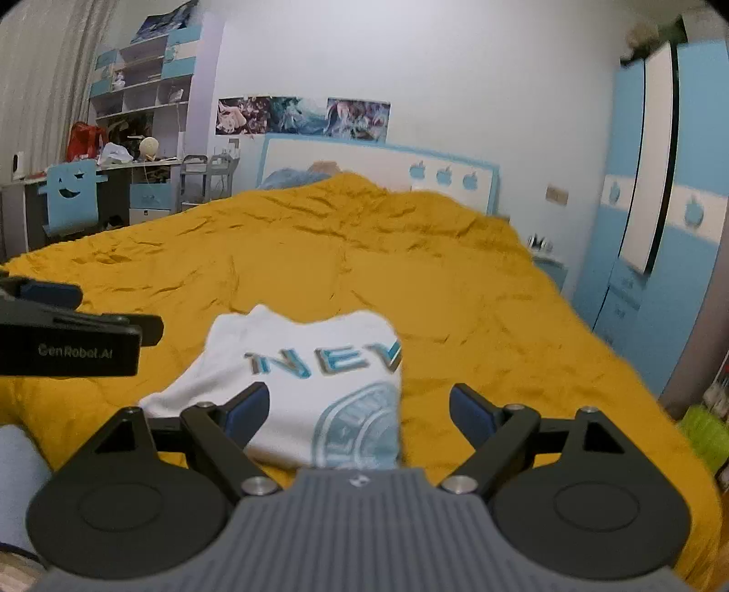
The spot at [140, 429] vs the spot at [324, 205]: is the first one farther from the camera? No
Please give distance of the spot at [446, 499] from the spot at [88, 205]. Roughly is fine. ~2.3 metres
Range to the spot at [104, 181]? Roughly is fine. Estimated at 1.8 metres.
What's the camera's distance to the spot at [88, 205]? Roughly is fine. The spot at [88, 205] sits about 1.5 metres away.
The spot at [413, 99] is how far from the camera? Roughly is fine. The spot at [413, 99] sits about 1.8 metres away.
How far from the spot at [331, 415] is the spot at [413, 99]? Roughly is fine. approx 2.1 metres
